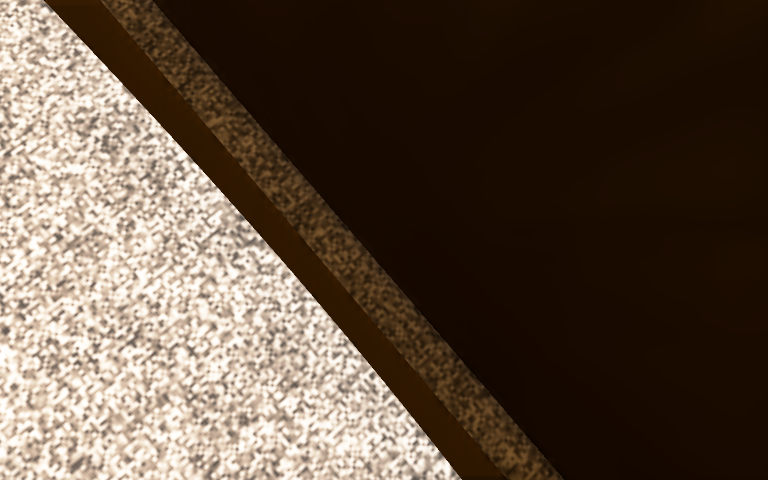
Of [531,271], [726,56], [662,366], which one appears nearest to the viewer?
[726,56]

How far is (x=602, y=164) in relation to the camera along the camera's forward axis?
0.07m

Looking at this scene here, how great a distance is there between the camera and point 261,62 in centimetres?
23.4

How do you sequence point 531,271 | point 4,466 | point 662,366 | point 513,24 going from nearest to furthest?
point 513,24 → point 662,366 → point 531,271 → point 4,466

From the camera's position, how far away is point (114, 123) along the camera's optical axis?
47.1 centimetres

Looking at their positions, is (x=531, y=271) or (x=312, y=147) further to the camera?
(x=312, y=147)

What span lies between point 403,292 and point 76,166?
0.42 metres

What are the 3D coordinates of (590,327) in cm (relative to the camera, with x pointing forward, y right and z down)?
(11.9, 6.3, 2.7)

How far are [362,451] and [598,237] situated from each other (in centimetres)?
43.5

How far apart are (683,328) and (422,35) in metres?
0.09

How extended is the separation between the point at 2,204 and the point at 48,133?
3.78 inches

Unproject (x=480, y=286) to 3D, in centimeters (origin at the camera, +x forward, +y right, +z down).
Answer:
(18.4, 4.6, 2.2)

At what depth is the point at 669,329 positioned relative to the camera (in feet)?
0.28

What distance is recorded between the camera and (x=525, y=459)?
45.3cm

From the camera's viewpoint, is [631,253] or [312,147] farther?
[312,147]

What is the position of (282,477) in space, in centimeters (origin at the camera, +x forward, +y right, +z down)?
(43.0, -11.2, 26.3)

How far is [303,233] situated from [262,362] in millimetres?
156

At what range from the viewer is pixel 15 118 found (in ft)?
1.52

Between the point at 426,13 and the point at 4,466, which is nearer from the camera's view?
the point at 426,13

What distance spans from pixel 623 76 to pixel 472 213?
7.8 centimetres

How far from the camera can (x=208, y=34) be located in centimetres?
32.2

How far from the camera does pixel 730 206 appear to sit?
2.17 inches

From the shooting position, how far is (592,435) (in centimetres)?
20.7
